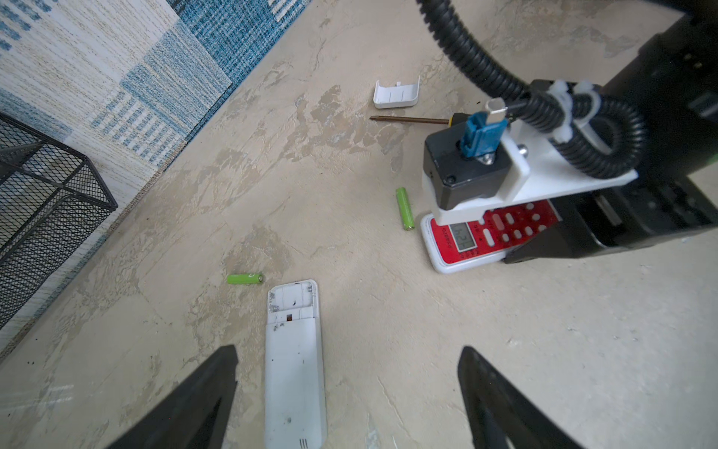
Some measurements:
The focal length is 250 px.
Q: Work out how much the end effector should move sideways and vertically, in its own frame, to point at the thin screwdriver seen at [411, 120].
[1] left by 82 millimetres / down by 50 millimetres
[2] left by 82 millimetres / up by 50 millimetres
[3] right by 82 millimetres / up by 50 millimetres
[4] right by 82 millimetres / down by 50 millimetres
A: [3]
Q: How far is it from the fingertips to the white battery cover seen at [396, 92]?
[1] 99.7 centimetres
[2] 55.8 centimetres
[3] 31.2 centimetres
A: [3]
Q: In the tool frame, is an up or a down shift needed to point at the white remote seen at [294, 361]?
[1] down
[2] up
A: [1]
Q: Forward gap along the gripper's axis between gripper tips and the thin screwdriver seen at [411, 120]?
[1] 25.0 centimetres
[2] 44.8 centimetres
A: [1]
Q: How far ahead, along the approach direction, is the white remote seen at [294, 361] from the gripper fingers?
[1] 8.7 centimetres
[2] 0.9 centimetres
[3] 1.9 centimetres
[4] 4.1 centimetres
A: [1]
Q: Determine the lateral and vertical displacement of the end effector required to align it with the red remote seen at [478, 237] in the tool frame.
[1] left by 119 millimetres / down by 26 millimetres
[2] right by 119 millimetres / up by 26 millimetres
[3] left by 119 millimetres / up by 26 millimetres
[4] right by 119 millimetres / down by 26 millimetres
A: [4]
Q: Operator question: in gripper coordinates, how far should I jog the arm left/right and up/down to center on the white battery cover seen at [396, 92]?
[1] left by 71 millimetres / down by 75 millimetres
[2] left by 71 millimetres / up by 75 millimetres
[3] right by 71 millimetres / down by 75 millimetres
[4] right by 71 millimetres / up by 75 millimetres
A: [4]
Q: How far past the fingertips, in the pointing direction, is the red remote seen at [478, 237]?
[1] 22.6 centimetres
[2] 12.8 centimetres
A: [2]
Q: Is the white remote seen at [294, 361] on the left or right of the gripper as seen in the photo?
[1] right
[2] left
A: [2]
